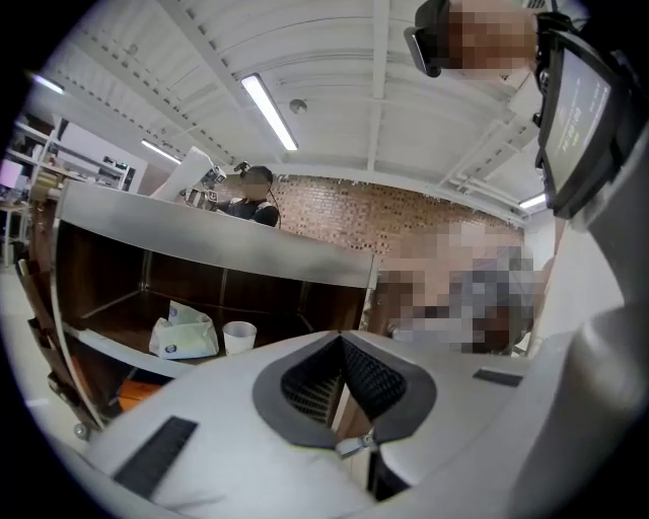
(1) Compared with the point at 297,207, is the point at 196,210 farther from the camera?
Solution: Nope.
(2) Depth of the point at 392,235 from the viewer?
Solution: Close to 2.23 meters.
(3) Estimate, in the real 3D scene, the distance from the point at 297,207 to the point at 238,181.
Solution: ~1.39 meters
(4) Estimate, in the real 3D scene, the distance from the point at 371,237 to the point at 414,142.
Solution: 1.48 meters
